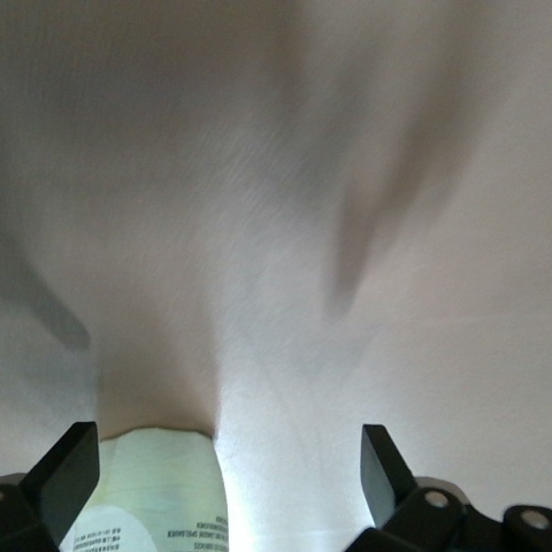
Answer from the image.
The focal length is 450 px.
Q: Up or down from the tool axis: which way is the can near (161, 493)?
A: Go down.
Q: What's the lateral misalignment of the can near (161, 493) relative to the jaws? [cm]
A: From here, 3.1 centimetres to the left.
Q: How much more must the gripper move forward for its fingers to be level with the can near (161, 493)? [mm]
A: About 22 millimetres.
